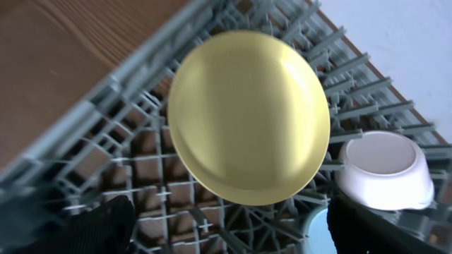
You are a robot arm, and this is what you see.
Input: Left or right of the gripper: the grey rack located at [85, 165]?
Output: left
Input: left or right for the yellow plate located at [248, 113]
Output: right
Input: Measured only along the gripper's pointing direction, how far away from the fingertips is the yellow plate? Use mm. Leave out the unit.
Output: 174
Input: How far past the fingertips, in the pointing direction, is the grey rack? Use mm. Leave out the unit.
Output: 158
